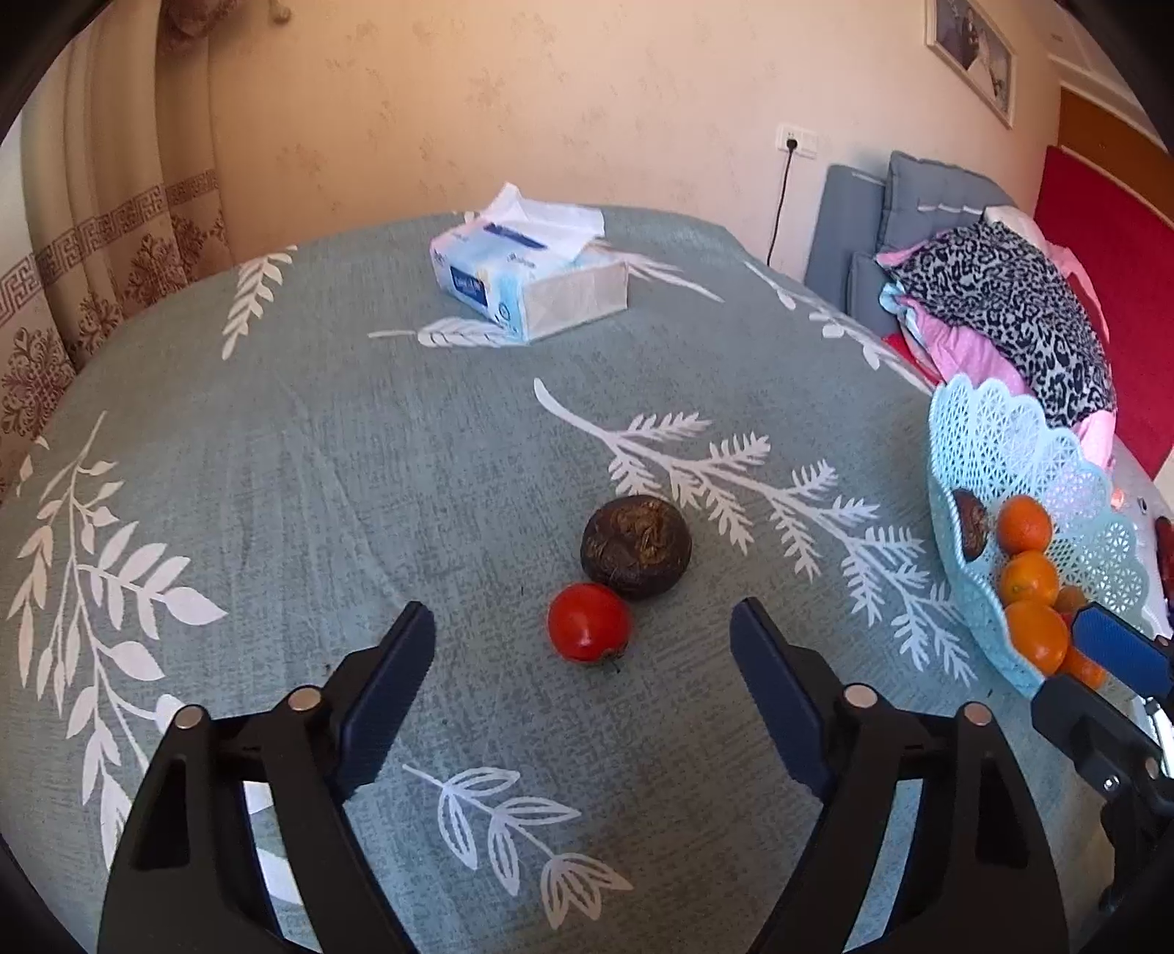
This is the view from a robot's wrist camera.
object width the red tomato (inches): 1.1
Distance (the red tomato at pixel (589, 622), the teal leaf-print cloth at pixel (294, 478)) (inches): 6.2
